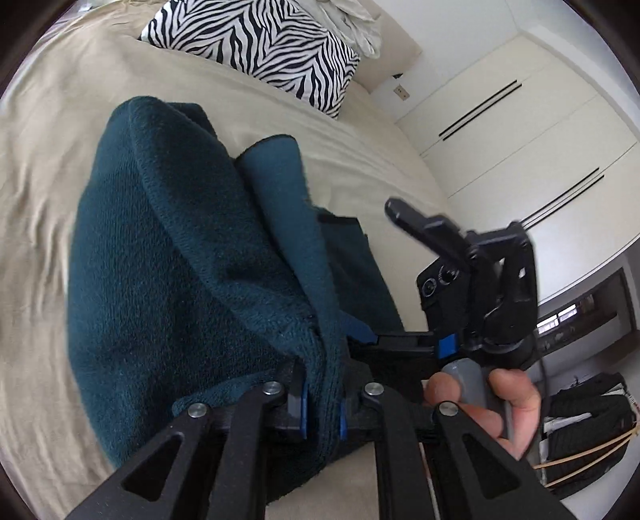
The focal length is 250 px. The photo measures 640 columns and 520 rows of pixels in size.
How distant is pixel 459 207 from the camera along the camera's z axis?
1588 mm

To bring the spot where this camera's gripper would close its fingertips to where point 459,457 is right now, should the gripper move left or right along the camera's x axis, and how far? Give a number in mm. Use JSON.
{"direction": "right", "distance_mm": 35}

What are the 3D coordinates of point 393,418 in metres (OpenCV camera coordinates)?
(0.021, 0.041, 0.061)

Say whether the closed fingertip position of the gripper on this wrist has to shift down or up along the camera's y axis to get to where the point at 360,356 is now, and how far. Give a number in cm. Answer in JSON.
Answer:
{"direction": "down", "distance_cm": 2.7}

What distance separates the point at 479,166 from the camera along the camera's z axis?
1.436m

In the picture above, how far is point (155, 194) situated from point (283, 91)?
522 mm

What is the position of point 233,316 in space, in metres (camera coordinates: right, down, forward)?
(-0.043, 0.020, 0.116)

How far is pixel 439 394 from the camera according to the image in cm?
12.0

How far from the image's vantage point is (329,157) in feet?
1.312

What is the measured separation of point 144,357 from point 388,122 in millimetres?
1323

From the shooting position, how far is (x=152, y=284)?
9.8 centimetres

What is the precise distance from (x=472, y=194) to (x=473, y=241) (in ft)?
6.103

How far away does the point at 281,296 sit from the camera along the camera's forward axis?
0.113m

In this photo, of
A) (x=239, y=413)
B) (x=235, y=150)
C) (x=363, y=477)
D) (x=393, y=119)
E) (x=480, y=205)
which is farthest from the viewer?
(x=393, y=119)

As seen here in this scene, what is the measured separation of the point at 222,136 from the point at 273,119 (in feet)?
0.477

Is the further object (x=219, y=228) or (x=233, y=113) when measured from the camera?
(x=233, y=113)

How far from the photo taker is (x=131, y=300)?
0.298 feet

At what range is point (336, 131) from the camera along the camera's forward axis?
491mm

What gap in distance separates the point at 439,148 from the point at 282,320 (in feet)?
7.095

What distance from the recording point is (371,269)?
0.940 feet

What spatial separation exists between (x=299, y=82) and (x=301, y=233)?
566mm

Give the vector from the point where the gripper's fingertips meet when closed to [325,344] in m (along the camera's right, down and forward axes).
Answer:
(0.002, -0.008, -0.037)

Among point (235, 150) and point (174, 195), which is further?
point (235, 150)

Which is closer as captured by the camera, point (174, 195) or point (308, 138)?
point (174, 195)

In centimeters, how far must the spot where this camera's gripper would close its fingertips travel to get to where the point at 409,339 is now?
7.8

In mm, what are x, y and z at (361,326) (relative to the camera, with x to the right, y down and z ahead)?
(29, 35, 172)

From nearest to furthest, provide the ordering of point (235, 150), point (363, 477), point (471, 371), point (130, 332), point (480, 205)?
1. point (130, 332)
2. point (471, 371)
3. point (363, 477)
4. point (235, 150)
5. point (480, 205)
